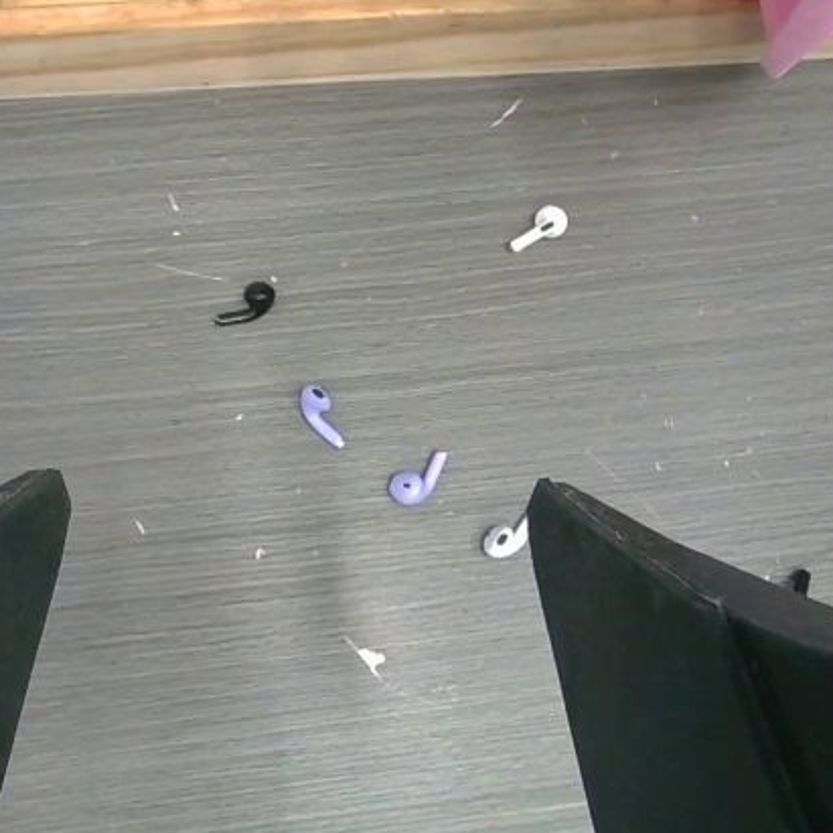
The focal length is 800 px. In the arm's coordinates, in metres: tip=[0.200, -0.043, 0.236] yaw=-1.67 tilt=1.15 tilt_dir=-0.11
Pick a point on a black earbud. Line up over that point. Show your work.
Black earbud: pixel (246, 303)
Spot straight below the gripper: (287, 567)
Offset right in the picture ≈ -0.023 m
Offset up in the picture ≈ 0.128 m
Picture right, in the arm's axes = (cos(yaw), sin(yaw)) = (cos(-1.67), sin(-1.67)) = (-0.099, -0.995)
Picture up, in the arm's axes = (-sin(yaw), cos(yaw)) = (0.995, -0.099)
Move = offset right × picture right + offset up × picture up = -0.023 × (-0.099, -0.995) + 0.128 × (0.995, -0.099) = (0.130, 0.010) m
New position = tip + move = (0.200, -0.043) + (0.130, 0.010) = (0.330, -0.033) m
Distance to move = √(0.130² + 0.010²) = 0.130 m
Lined up before the move (within 0.02 m)? 0.130 ≥ 0.02, so no
